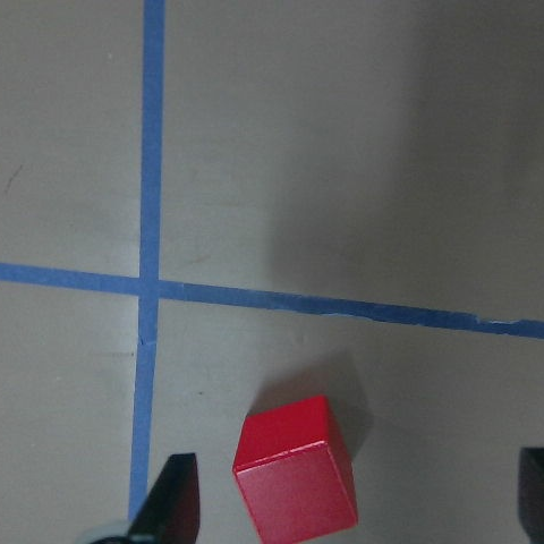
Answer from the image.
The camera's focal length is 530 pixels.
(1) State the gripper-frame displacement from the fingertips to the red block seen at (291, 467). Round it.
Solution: Left: 0.02 metres, down: 0.04 metres, forward: 0.08 metres.
